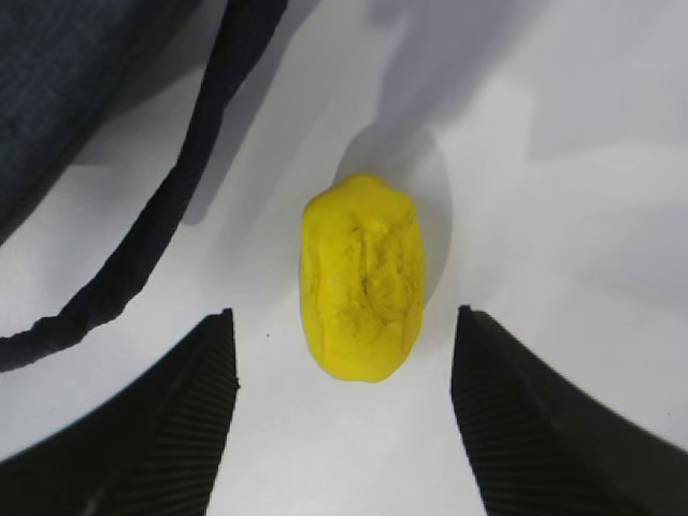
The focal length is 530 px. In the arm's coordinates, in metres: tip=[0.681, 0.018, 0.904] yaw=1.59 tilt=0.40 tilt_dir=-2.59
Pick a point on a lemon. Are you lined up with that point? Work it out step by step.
Lemon: at (362, 280)
Going straight down, the gripper lands at: (370, 303)
Gap right in the picture ≈ -0.003 m
Gap up in the picture ≈ 0.007 m
Picture right, in the arm's axes = (cos(yaw), sin(yaw)) = (cos(1.59), sin(1.59)) = (-0.019, 1.000)
Picture up, in the arm's axes = (-sin(yaw), cos(yaw)) = (-1.000, -0.019)
Move = gap right × picture right + gap up × picture up = -0.003 × (-0.019, 1.000) + 0.007 × (-1.000, -0.019) = (-0.007, -0.003) m
New position = tip + move = (0.681, 0.018) + (-0.007, -0.003) = (0.674, 0.015) m
Distance to move = √((-0.007)² + (-0.003)²) = 0.008 m
Lined up (within 0.02 m)? 0.008 < 0.02, so yes
